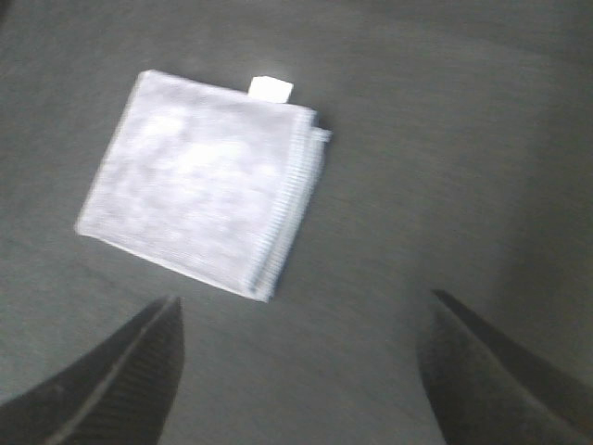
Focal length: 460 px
- Would the surface at column 337, row 153 be farther from the viewpoint than the surface at column 501, row 422? True or false?
- True.
- Give an estimate of the distance between the surface at column 395, row 349 and the surface at column 446, row 189. (in cm)
- 12.5 cm.
- How far back is the surface at column 446, row 189 relative to the surface at column 113, row 363, as seen by the camera in cm?
- 27.0 cm.
- Say the depth of the surface at column 395, row 349. (in cm)
- 33.8 cm.
- I'd like to know how much farther the surface at column 257, row 44 is than the surface at column 542, row 383 from where the camera is. (in cm)
- 32.6 cm.
